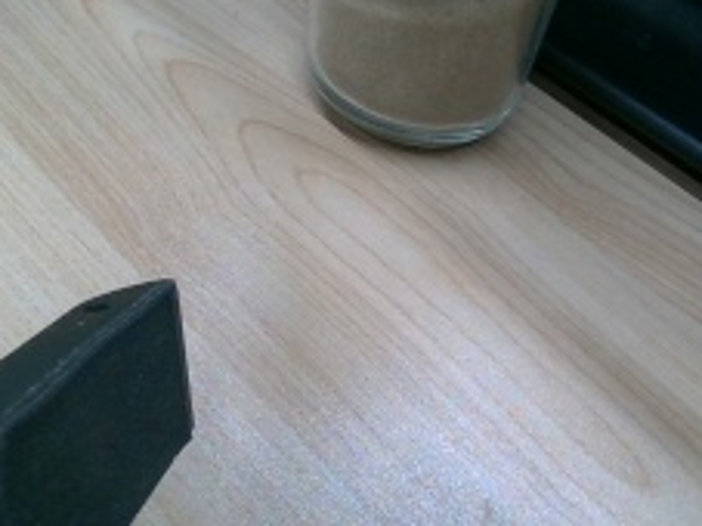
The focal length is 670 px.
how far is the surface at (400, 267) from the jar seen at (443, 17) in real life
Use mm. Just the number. 56
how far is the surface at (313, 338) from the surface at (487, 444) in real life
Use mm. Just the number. 39
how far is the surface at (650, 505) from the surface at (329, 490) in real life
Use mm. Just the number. 61
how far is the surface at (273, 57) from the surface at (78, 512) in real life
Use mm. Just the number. 151
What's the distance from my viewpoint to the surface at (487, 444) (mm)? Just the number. 125
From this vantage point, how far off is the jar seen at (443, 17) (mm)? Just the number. 146
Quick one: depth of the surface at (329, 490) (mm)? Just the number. 116
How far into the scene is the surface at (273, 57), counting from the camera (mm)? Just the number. 196
